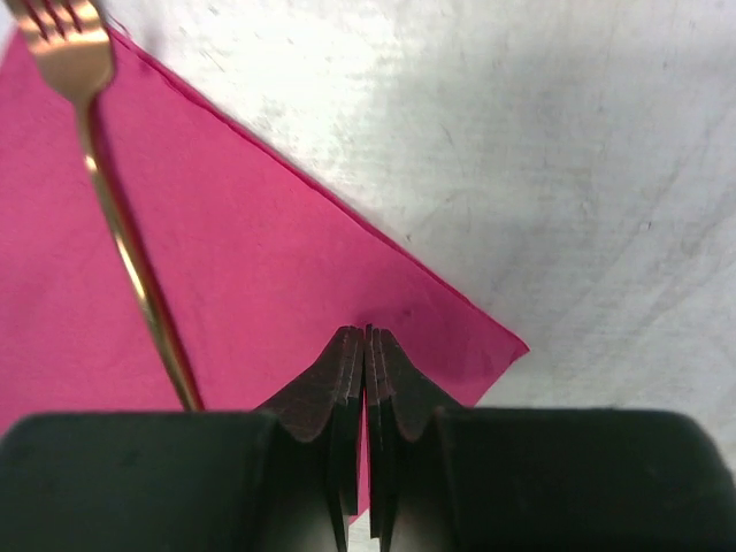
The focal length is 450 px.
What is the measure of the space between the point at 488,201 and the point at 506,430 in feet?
0.40

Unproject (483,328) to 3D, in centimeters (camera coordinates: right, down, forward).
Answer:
(4.1, 1.9, 15.9)

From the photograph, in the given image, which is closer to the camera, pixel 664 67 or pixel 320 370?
pixel 320 370

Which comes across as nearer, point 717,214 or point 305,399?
point 305,399

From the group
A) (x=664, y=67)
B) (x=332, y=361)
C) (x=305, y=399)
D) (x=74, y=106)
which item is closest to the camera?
(x=305, y=399)

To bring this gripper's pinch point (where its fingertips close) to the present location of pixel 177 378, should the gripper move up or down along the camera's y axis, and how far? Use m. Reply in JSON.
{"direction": "down", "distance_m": 0.023}

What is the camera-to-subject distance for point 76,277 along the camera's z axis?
0.17 m

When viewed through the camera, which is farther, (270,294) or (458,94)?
(270,294)

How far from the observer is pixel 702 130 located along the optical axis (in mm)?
131

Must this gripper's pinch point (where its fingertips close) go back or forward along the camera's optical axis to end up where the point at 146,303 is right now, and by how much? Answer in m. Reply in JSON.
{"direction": "forward", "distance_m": 0.019}

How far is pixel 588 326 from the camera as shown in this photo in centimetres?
15.6

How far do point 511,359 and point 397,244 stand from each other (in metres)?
0.06

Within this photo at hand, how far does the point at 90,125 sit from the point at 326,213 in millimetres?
83

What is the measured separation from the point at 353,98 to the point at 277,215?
45 millimetres

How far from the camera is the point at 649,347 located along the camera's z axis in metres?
0.16

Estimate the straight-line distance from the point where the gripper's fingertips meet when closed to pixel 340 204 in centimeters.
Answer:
4.2

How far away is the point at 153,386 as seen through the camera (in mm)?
185

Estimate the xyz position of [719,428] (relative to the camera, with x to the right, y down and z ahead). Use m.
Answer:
(0.129, 0.056, 0.164)

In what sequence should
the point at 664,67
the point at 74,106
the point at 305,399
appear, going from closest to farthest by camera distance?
the point at 305,399 → the point at 664,67 → the point at 74,106

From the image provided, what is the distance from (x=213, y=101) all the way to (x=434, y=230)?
0.08 meters

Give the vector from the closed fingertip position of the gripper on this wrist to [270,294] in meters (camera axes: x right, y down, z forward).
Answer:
(-0.031, -0.011, 0.015)

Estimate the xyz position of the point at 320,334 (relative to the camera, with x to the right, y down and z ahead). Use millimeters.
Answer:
(-17, 22, 167)

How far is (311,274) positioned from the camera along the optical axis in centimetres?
15.9

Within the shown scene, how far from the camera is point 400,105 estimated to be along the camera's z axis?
0.14 metres

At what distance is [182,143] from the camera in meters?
0.15

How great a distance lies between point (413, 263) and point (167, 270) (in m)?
0.09

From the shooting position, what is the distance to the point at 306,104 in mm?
141
